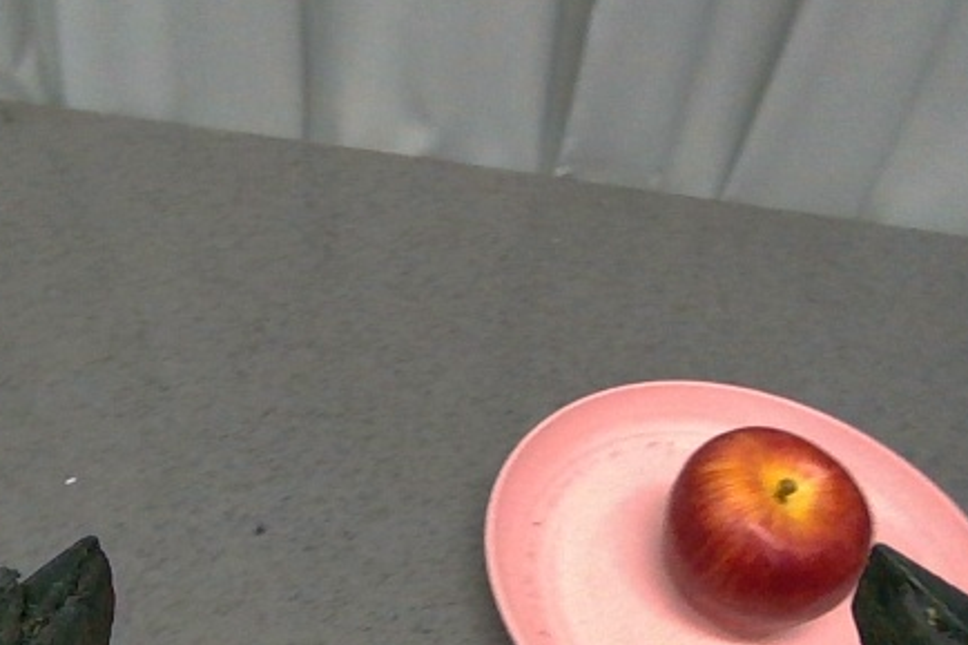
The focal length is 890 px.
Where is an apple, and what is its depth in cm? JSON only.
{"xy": [768, 518], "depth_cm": 34.2}
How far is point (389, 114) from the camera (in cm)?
68.6
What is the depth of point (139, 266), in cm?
57.2
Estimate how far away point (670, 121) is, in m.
0.644
